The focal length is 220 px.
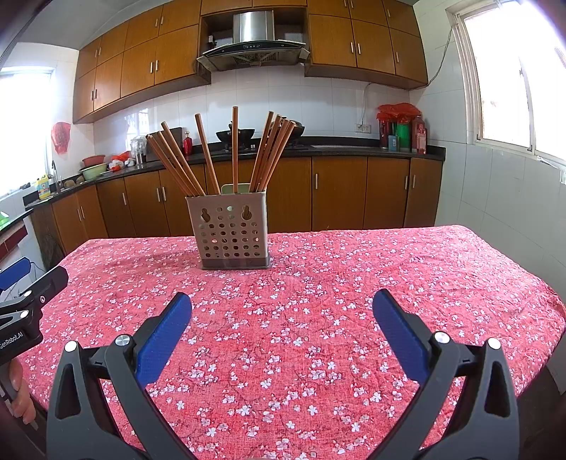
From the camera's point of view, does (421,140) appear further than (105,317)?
Yes

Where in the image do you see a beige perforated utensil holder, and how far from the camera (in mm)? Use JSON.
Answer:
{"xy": [232, 234], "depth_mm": 365}

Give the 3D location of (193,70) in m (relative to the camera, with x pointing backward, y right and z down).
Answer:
(-1.314, -0.725, -1.293)

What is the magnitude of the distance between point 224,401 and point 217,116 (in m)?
2.154

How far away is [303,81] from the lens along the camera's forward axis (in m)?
1.715

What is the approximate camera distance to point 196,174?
1475mm

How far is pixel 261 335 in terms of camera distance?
251mm

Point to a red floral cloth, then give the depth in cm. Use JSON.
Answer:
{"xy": [354, 283], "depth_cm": 34.1}

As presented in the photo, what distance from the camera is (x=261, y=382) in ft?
0.617

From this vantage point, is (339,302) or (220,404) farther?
(339,302)

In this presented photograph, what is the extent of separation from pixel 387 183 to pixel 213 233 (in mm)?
1536

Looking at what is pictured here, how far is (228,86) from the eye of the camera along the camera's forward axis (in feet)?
5.607

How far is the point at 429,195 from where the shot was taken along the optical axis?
5.132ft

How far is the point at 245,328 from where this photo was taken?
0.260 meters

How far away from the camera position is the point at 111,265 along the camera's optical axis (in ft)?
1.260

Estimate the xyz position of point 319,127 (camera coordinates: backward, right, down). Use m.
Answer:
(-1.894, 0.354, -0.974)

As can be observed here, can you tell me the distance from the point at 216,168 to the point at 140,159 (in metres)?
1.104

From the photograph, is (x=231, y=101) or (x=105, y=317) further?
(x=231, y=101)

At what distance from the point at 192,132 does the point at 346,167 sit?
4.886ft
